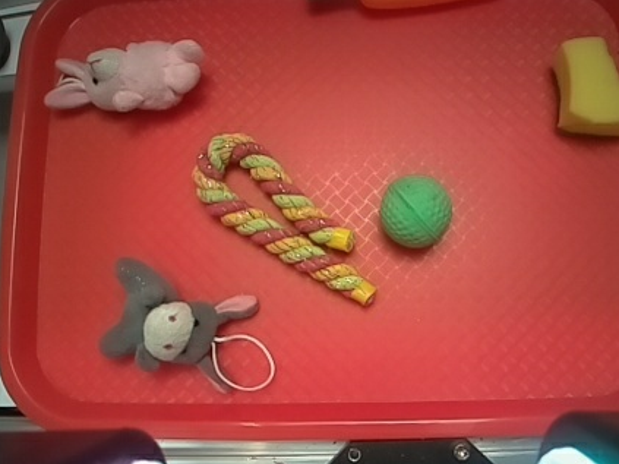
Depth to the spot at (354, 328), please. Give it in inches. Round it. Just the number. 11
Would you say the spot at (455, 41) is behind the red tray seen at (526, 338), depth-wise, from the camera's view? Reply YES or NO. YES
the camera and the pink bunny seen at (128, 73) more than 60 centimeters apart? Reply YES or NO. NO
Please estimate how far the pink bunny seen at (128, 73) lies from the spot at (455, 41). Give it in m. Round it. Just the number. 0.21
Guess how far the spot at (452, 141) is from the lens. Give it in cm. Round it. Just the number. 30
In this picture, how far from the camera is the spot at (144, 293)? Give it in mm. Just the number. 271
